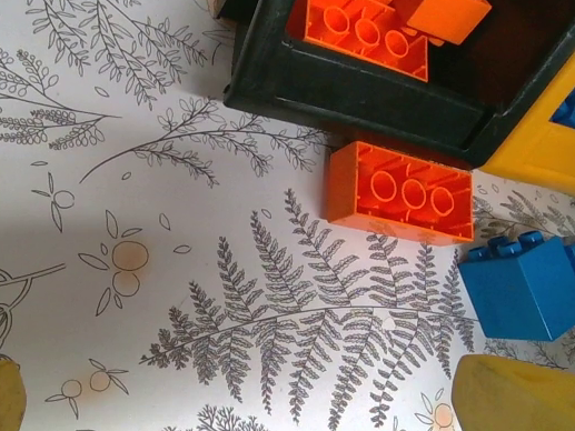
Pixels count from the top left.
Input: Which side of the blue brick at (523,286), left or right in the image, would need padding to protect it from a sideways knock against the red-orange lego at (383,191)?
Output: Left.
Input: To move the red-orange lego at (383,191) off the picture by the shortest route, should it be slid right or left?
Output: Right.
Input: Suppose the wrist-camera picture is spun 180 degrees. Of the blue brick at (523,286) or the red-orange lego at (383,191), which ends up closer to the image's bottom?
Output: The red-orange lego.
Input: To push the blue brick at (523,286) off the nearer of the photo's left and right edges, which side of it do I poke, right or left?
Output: Left.
